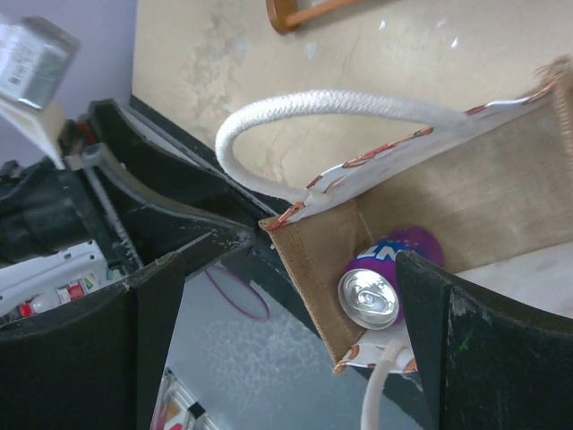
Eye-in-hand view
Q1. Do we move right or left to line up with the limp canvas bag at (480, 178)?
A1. Right.

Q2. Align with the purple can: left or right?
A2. Right.

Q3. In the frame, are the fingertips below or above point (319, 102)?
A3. Below.

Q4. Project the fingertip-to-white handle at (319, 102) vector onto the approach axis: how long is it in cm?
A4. 4.1cm.

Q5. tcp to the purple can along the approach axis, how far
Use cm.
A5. 5.1cm.

